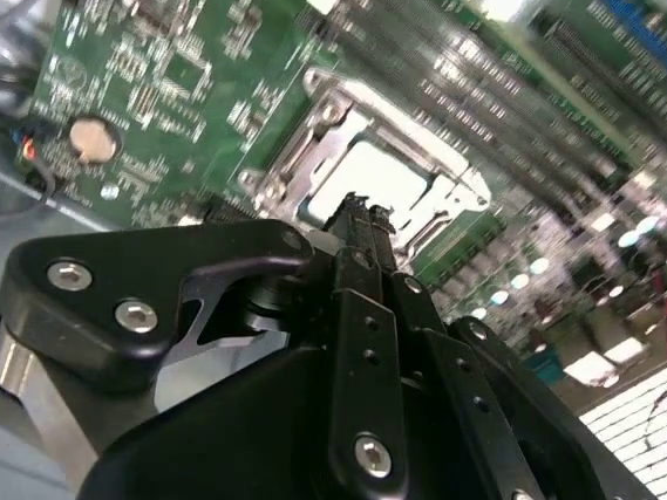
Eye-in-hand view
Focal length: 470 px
The spot at pixel (443, 388) to the spot at pixel (186, 290), how far?
[A] 8.1 centimetres [B] 5.0 centimetres
Answer: B
farther from camera: the spot at pixel (209, 327) or the spot at pixel (299, 142)?
[A] the spot at pixel (299, 142) [B] the spot at pixel (209, 327)
Answer: A
Is the spot at pixel (443, 388) further back in the scene than the spot at pixel (149, 189)?
[A] No [B] Yes
Answer: A
What's the distance to the spot at pixel (143, 102) from the camera position?
[A] 19.8 centimetres [B] 9.1 centimetres
Answer: A
what is distance of the spot at pixel (186, 290) to the camera
[A] 8.3 centimetres [B] 13.6 centimetres [C] 35.8 centimetres [D] 22.0 centimetres
Answer: A
How far away does the spot at pixel (250, 9) sit from the point where this was shot?
[A] 8.9 centimetres [B] 17.5 centimetres [C] 34.5 centimetres [D] 67.7 centimetres
Answer: B
how far the spot at pixel (143, 102) from the spot at pixel (299, 142)
[A] 3.9 centimetres [B] 6.9 centimetres
Answer: B
